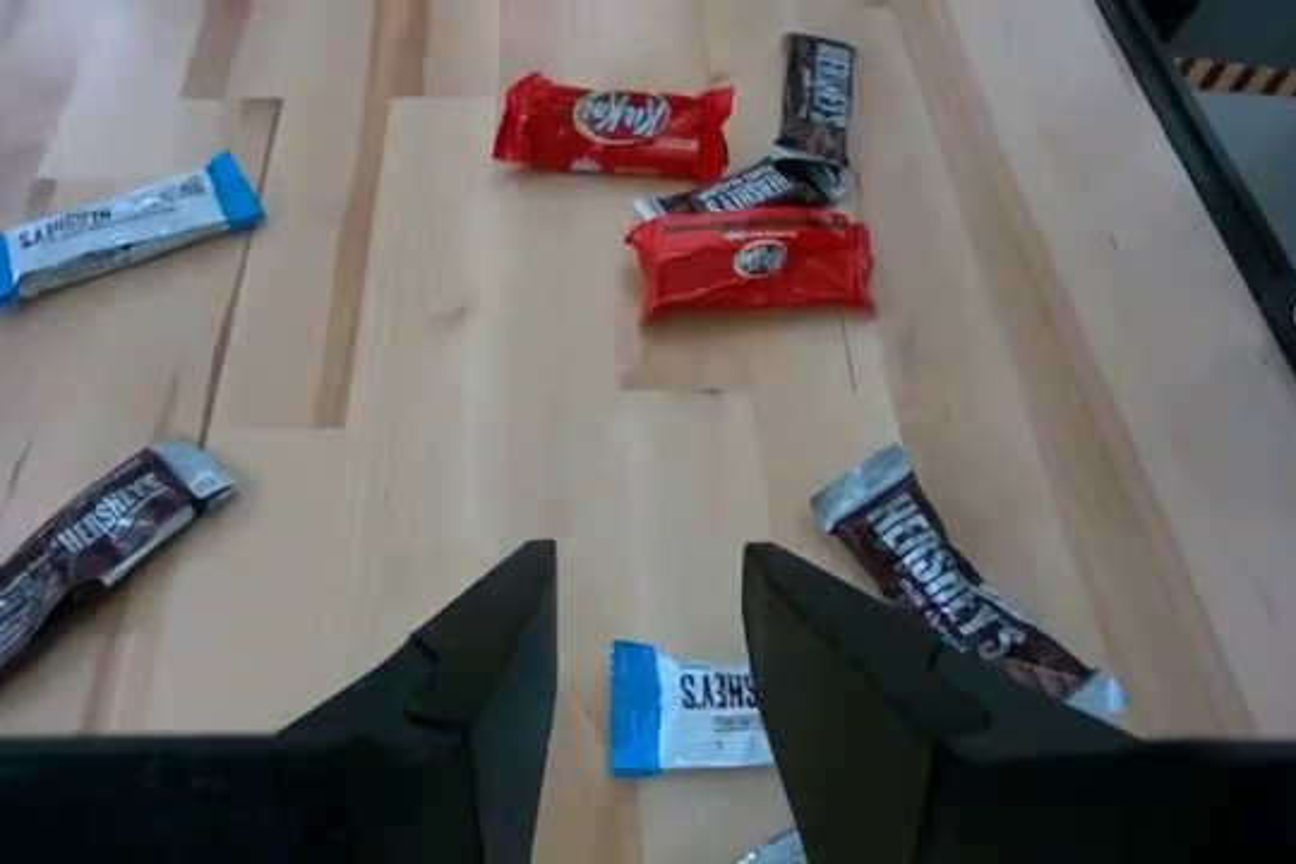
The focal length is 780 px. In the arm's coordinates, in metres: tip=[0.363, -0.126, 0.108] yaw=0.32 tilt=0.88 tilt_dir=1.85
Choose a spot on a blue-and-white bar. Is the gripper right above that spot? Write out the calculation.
Blue-and-white bar: at (685, 711)
Where the gripper would land: (606, 719)
Gap right in the picture ≈ 0.019 m
Gap up in the picture ≈ 0.001 m
Picture right, in the arm's axes = (cos(yaw), sin(yaw)) = (cos(0.32), sin(0.32)) = (0.949, 0.315)
Picture up, in the arm's axes = (-sin(yaw), cos(yaw)) = (-0.315, 0.949)
Move = gap right × picture right + gap up × picture up = 0.019 × (0.949, 0.315) + 0.001 × (-0.315, 0.949) = (0.018, 0.007) m
Target = tip + move = (0.363, -0.126) + (0.018, 0.007) = (0.381, -0.119) m
Distance to move = √(0.018² + 0.007²) = 0.019 m
Lined up (within 0.02 m)? 0.019 < 0.02, so yes
